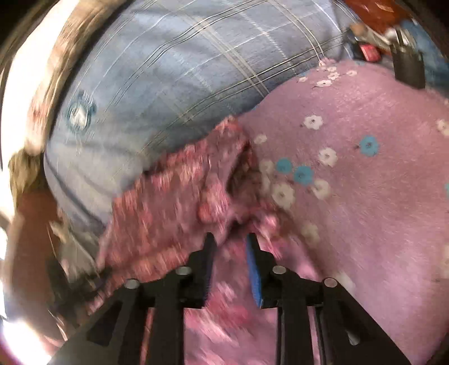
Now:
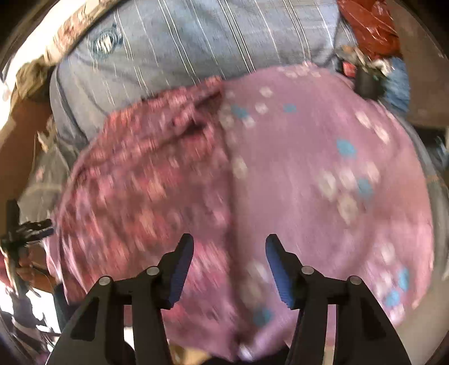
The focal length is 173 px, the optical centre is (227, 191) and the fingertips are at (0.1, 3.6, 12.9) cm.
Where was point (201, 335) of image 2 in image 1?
out of view
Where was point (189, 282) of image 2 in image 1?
out of view
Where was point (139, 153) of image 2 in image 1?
[165, 266]
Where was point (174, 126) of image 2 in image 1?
[202, 225]
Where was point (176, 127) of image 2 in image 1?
[207, 229]
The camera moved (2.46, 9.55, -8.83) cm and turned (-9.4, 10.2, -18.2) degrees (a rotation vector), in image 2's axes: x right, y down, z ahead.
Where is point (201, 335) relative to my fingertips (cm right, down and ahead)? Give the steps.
In image 1: out of view, so can't triangulate
Depth ≈ 14.7 cm
Right of the camera ≈ -3.1 cm
Down from the camera ≈ 16.6 cm
From the fingertips = (right, down, depth) − fingertips = (-3.1, 16.6, 14.7) − (0.1, 3.6, 12.9) = (-3.2, 13.0, 1.8) cm
Between the fingers? no
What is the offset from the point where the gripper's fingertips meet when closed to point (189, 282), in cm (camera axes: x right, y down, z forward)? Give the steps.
In image 1: out of view, so can't triangulate
Depth ≈ 16.5 cm
Right of the camera ≈ -4.0 cm
Down from the camera ≈ 9.7 cm
From the fingertips = (right, down, depth) − fingertips = (-4.0, 9.7, 16.5) − (0.1, 3.6, 12.9) = (-4.1, 6.1, 3.6) cm
Between the fingers? no
